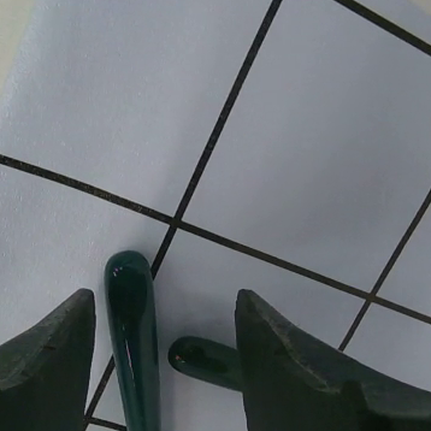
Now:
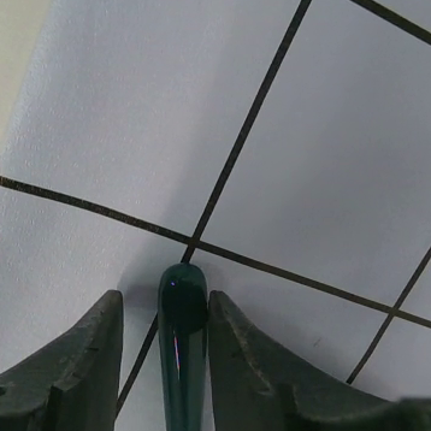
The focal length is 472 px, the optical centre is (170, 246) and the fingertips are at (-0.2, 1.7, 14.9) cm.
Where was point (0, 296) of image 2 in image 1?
out of view
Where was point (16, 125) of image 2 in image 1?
[6, 102]
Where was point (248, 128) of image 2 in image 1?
[227, 112]
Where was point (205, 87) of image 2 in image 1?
[187, 71]
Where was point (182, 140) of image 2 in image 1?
[165, 122]
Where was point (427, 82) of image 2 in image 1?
[396, 72]
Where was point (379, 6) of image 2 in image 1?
out of view
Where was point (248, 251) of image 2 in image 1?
[227, 232]
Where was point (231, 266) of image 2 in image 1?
[210, 247]
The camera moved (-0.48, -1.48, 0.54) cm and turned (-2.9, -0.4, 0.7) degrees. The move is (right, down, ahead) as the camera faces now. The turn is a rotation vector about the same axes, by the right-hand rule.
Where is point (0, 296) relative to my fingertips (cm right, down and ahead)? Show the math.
Same point in image 1: out of view, so can't triangulate
Estimated depth ≈ 14.9 cm
Right of the camera = (x − centre x) × depth ÷ focal length = (0 − 170) × 14.9 ÷ 472 = -5.4 cm
Down from the camera = (y − centre y) × depth ÷ focal length = (296 − 246) × 14.9 ÷ 472 = 1.6 cm
From the fingertips = (right, down, depth) − fingertips = (-5.4, 1.6, 14.9) − (-0.2, 1.7, 14.9) = (-5.2, -0.1, 0.0) cm
Would closing now pinch that exact spot? no
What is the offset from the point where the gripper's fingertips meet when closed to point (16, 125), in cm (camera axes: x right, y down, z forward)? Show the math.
Same point in image 1: (6, 102)
Lens distortion: small
Corrected for the turn = (6, 102) rotated by (2.9, 0.4, -0.7) degrees = (5, 78)
Shift in y = 78 − 125 = -47 px
Pixels from centre = 78 − 246 = -168 px
Depth = (focal length × move down − pixels from centre × move ahead) ÷ shift = (472 × (-1.48) − (-168) × 0.54) ÷ (-47) = (-698.56 − (-90.72)) ÷ (-47) = -607.84 ÷ (-47) = 12.9 cm
Right of the camera = (x − centre x) × depth ÷ focal length = (16 − 170) × 12.9 ÷ 472 = -4.2 cm
Down from the camera = (y − centre y) × depth ÷ focal length = (125 − 246) × 12.9 ÷ 472 = -3.3 cm
From the fingertips = (right, down, depth) − fingertips = (-4.2, -3.3, 12.9) − (-0.2, 1.7, 14.9) = (-4.0, -5.0, -2.0) cm
Would closing now pinch that exact spot? no
